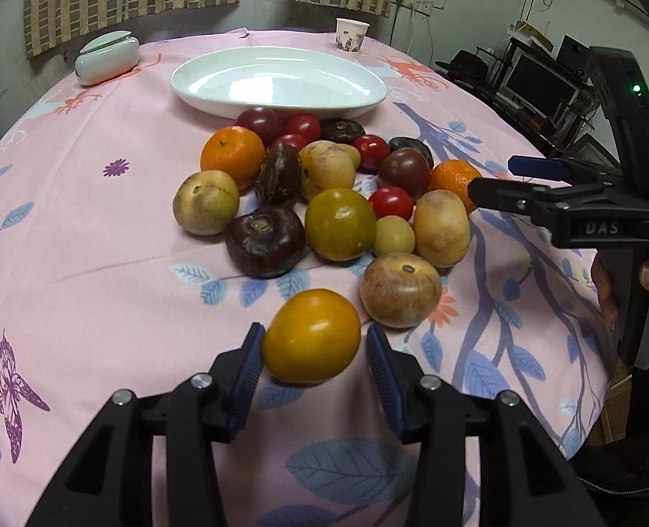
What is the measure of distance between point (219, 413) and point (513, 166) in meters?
0.272

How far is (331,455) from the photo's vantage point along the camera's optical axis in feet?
0.309

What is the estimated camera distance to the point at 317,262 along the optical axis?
0.152m

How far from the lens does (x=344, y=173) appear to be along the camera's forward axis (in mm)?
160

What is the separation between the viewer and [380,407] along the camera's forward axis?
0.112m

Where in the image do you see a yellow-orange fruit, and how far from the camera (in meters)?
(312, 336), 0.097 meters

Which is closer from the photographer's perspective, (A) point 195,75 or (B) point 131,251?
(B) point 131,251

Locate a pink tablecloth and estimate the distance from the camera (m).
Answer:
(90, 243), 0.129 m

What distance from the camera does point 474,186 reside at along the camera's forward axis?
0.469 ft

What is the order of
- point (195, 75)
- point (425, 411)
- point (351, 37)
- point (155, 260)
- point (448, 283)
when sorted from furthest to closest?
point (351, 37) > point (195, 75) > point (448, 283) > point (155, 260) > point (425, 411)

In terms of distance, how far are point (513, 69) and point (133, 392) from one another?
192.5 cm

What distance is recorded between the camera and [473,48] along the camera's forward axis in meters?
1.059

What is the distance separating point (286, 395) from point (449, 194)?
0.138m

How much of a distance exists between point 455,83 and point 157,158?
4.930ft

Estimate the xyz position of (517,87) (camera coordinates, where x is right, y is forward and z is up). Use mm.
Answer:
(1146, 1068, 1015)

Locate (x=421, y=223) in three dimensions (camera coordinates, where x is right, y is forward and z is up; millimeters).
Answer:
(54, 145, 22)

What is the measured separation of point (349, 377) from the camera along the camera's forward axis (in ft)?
0.391

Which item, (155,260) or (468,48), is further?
(468,48)

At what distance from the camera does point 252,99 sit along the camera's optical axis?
0.256 m
